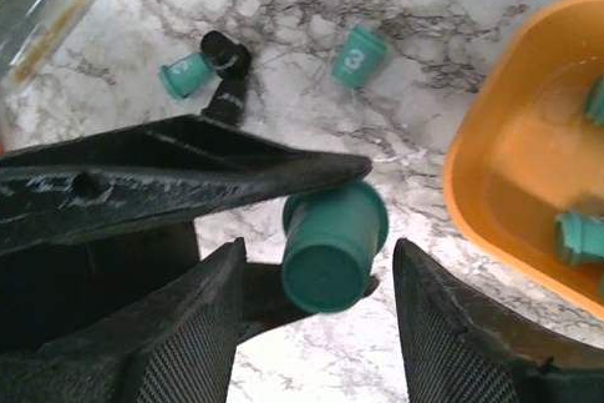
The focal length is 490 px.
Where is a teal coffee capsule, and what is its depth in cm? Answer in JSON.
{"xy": [335, 246], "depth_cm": 13.3}
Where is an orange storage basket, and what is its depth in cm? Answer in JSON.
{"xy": [511, 174], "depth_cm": 33.4}
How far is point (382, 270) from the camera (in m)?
0.36
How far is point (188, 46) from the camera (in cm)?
48.1
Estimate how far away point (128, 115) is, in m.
0.50
